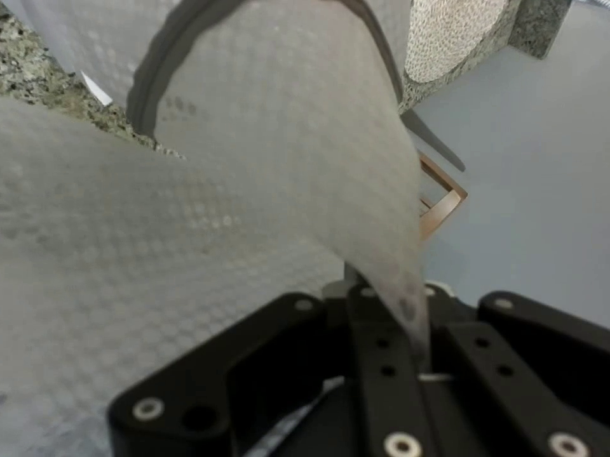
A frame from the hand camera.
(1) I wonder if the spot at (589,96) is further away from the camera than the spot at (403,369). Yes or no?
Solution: yes
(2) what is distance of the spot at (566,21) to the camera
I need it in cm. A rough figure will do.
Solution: 106 cm
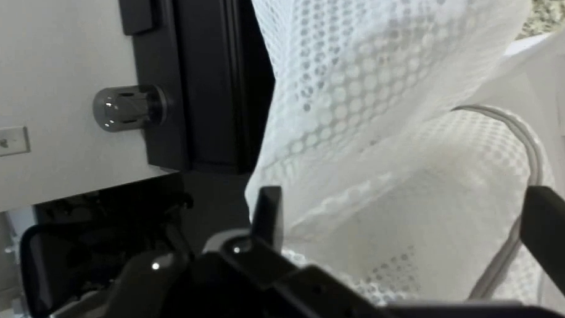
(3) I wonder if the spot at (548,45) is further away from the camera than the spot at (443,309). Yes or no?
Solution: yes
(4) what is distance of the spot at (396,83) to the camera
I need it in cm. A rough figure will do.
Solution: 18 cm
